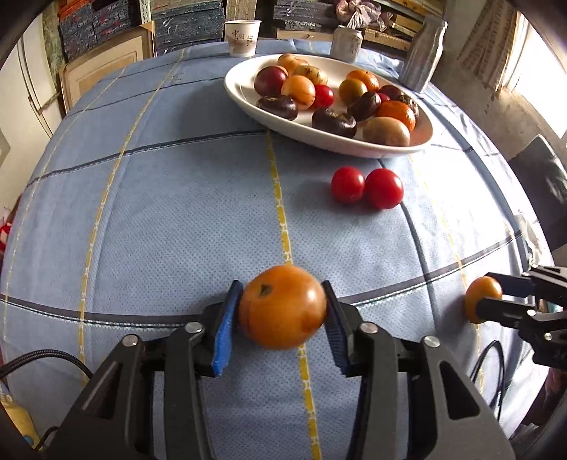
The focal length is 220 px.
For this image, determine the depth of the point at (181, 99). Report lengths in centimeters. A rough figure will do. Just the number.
23
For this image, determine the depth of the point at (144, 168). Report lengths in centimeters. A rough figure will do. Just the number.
17
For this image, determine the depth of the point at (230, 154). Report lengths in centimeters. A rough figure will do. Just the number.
18
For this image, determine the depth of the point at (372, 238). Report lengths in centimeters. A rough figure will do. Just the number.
15
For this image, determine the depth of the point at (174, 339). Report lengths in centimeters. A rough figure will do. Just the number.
7
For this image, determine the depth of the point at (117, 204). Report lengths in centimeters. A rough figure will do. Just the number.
15
